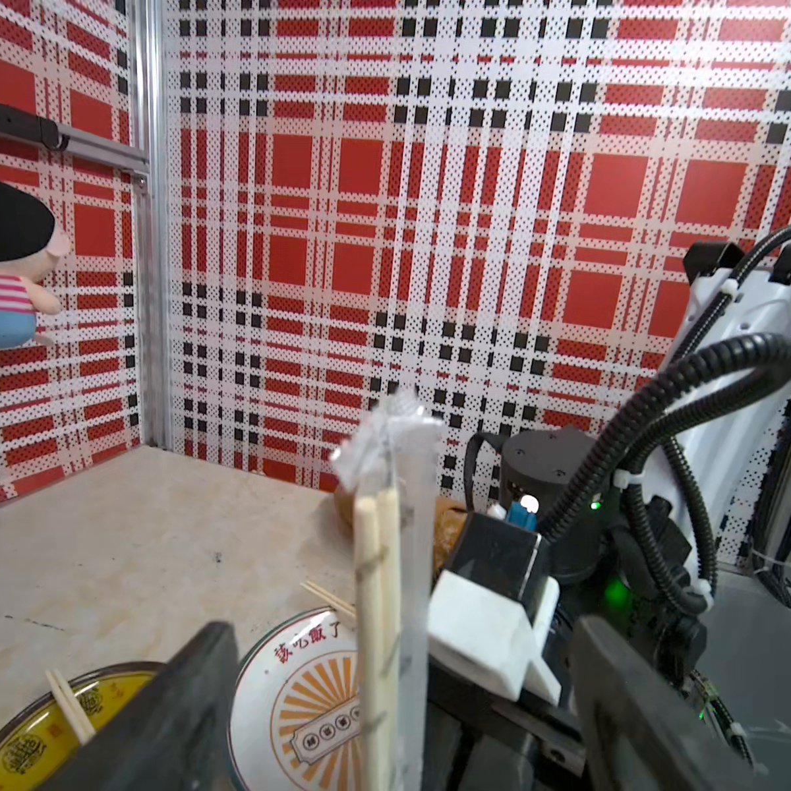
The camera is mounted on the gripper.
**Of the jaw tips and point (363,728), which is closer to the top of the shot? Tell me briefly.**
The jaw tips are nearer the top of the shot than point (363,728).

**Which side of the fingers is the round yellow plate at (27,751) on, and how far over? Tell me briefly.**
Looks like 26.1 centimeters to the left.

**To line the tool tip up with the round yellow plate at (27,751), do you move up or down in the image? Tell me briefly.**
Looks like down.

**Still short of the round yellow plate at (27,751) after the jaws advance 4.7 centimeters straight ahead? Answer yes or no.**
Yes.

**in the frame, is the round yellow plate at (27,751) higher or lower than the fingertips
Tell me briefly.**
In the frame, the round yellow plate at (27,751) appears lower than the fingertips.

